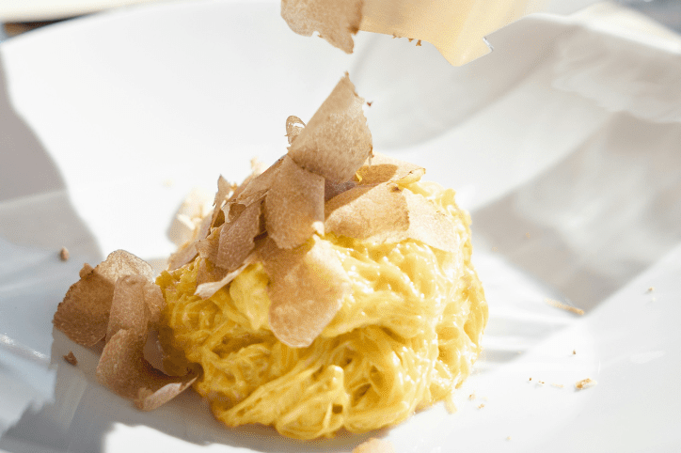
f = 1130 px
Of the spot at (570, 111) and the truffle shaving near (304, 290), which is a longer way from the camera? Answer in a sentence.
Of the spot at (570, 111) and the truffle shaving near (304, 290), the one with the larger depth is the spot at (570, 111).
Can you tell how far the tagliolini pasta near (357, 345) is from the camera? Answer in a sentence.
The depth of the tagliolini pasta near (357, 345) is 32.8 cm.
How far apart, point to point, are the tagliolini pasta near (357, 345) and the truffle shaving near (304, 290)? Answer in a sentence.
The tagliolini pasta near (357, 345) and the truffle shaving near (304, 290) are 3.4 cm apart.
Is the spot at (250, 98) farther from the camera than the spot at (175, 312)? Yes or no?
yes
